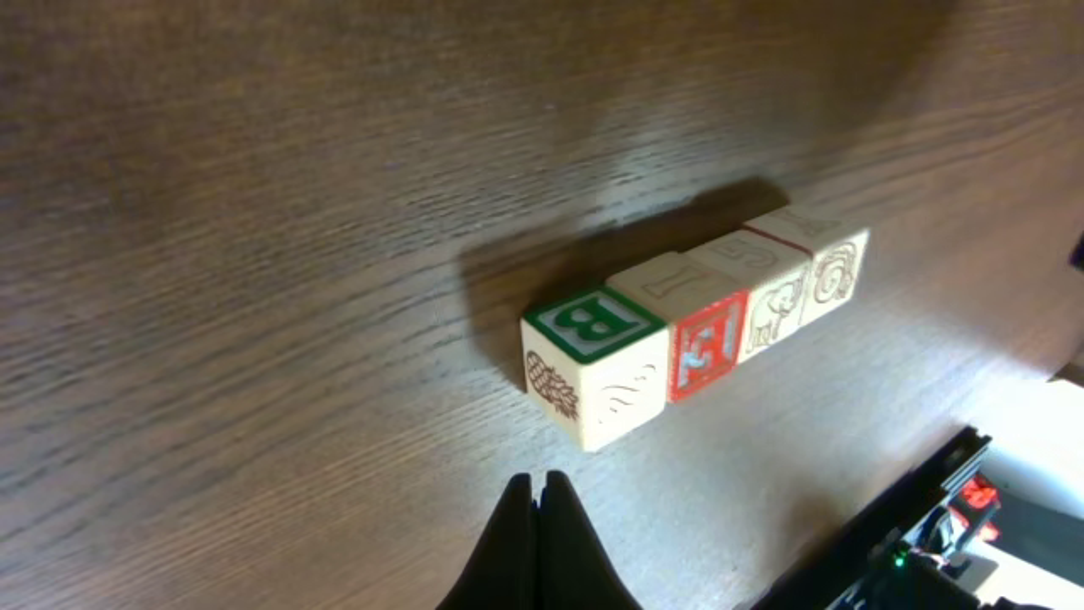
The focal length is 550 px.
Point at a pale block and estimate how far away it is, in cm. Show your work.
Position in the image: (751, 256)
Edge pixels: (737, 230), (786, 336)
Apparent size = √((786 - 737)² + (336 - 230)²) = 117 px
Actual size ≈ 3.9 cm
Depth = focal length · actual size / apparent size = 550 · 3.9 / 117 = 18.3 cm
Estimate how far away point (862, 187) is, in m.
0.228
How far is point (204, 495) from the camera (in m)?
0.126
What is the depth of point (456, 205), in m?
0.131
